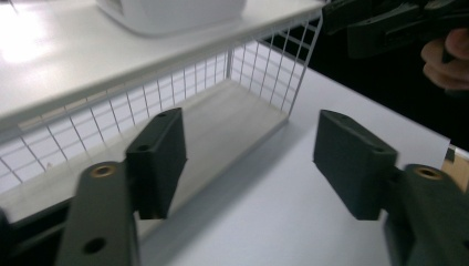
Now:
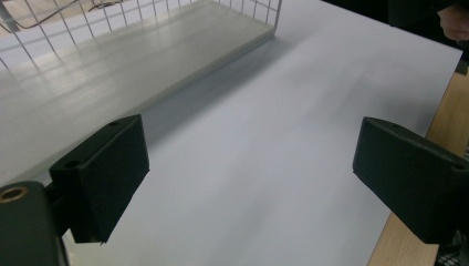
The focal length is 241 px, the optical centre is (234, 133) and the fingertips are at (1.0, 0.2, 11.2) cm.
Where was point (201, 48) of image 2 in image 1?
[227, 138]
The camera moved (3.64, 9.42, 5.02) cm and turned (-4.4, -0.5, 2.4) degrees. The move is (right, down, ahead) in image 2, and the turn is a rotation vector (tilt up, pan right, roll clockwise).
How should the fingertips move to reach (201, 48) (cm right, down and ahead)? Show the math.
Match in image 1: (227, 138)
Lens distortion: small
Without the rotation = (227, 138) rotated by (4.4, 0.5, -2.4) degrees = (229, 120)
Shift in y = 120 - 48 = 72 px
Pixels from centre = 120 - 133 = -13 px
Depth = (focal length × move down - pixels from centre × move ahead) / shift = (241 × 9.42 - (-13) × 5.02) / 72 = (2270.22 - (-65.26)) / 72 = 2335.48 / 72 = 32.4 cm
Right of the camera = (x - centre x) × depth / focal length = (201 - 234) × 32.4 / 241 = -4.4 cm
Down from the camera = (y - centre y) × depth / focal length = (48 - 133) × 32.4 / 241 = -11.4 cm
Offset = (right, down, depth) - fingertips = (-4.4, -11.4, 32.4) - (1.0, 0.2, 11.2) = (-5.4, -11.6, 21.2) cm
Is that point where the fingertips would close? no
